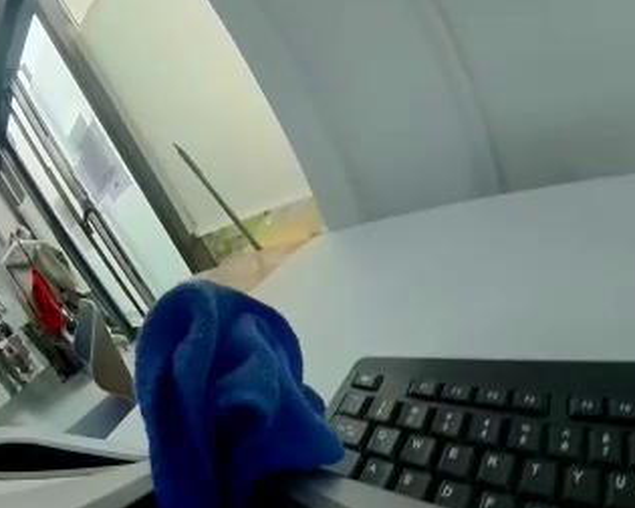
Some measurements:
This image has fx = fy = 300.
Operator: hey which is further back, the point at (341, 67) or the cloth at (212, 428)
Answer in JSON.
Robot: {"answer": "point at (341, 67)"}
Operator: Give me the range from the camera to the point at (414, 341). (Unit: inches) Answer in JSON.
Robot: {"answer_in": 10.2}
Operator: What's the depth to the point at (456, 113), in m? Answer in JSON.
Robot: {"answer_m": 0.558}
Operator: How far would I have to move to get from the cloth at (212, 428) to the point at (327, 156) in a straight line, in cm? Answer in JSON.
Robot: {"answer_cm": 65.8}
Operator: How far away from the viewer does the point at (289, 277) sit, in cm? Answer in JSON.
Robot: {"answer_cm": 49.5}
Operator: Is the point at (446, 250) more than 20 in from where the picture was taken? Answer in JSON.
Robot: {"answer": false}
